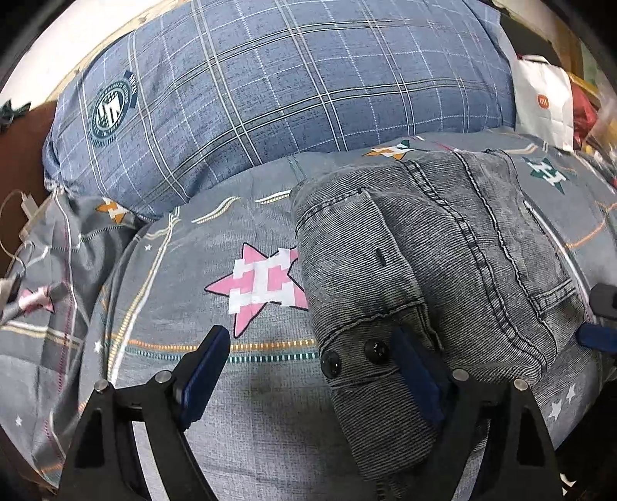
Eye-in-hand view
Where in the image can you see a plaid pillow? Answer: [269, 84]
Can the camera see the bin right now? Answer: No
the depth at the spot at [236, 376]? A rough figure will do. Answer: The spot at [236, 376] sits about 149 mm away.
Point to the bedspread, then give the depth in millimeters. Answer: [257, 411], 130 mm
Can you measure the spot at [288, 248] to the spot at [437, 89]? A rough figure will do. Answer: About 463 mm, straight-line.
